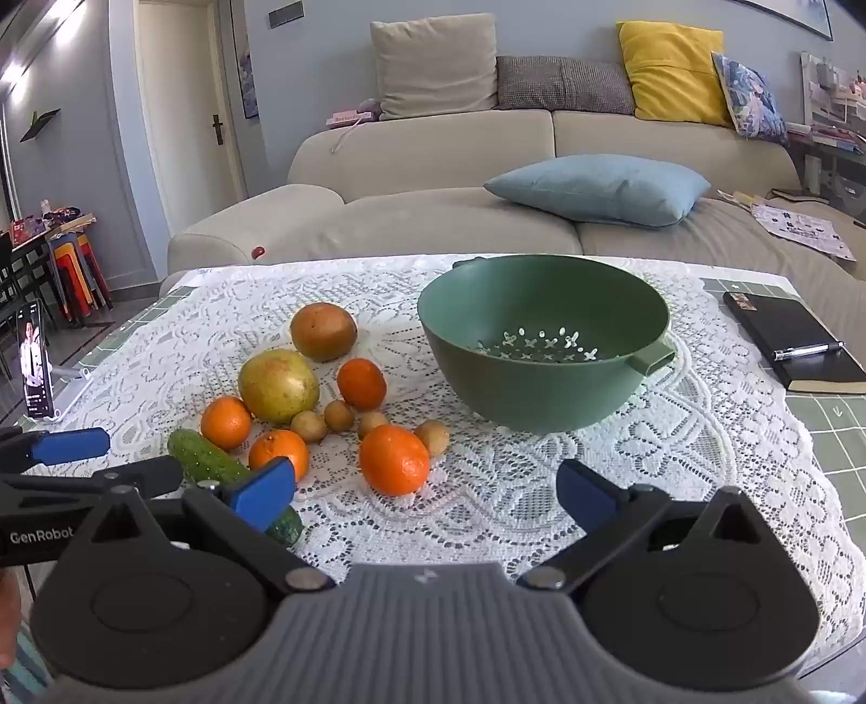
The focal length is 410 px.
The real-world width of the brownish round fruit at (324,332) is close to 65 millimetres.
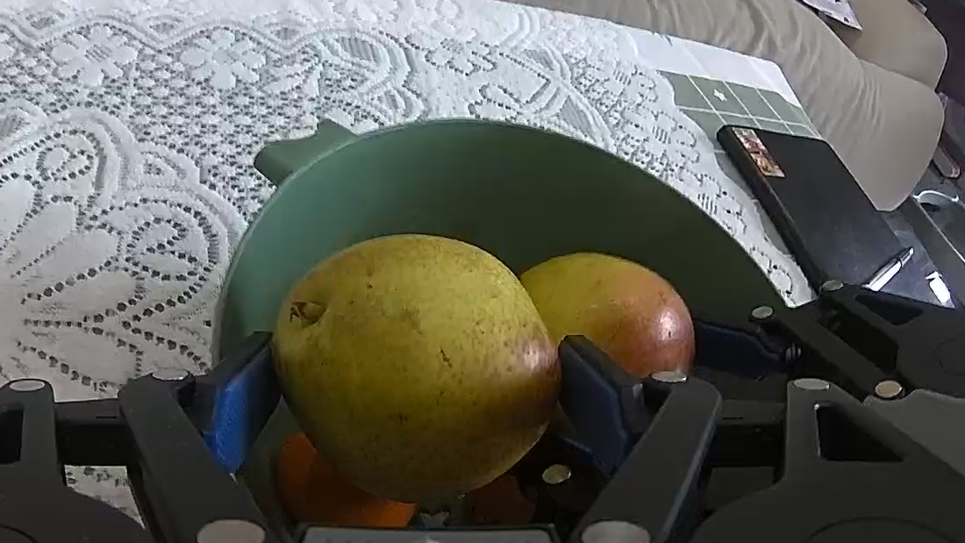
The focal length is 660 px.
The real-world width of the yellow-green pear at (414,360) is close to 54 millimetres.
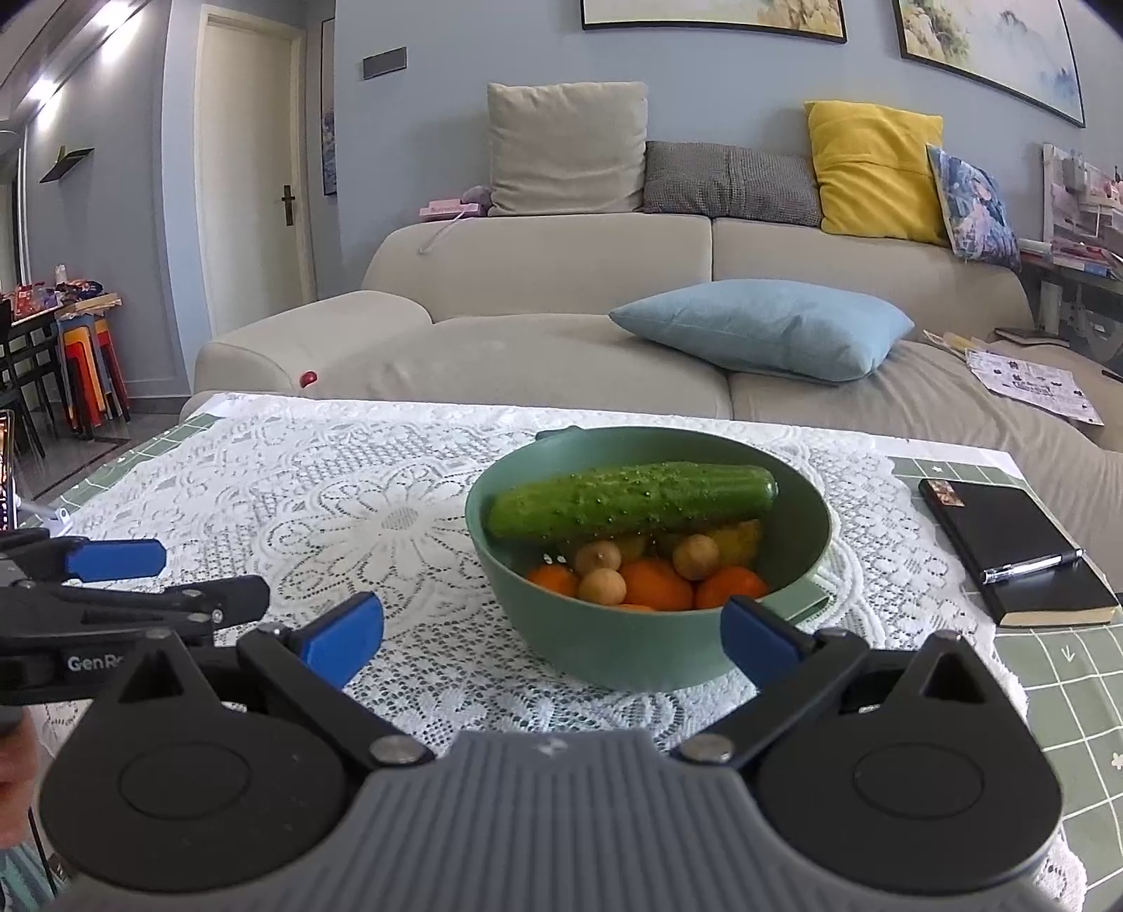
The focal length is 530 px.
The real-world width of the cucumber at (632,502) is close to 37 millimetres.
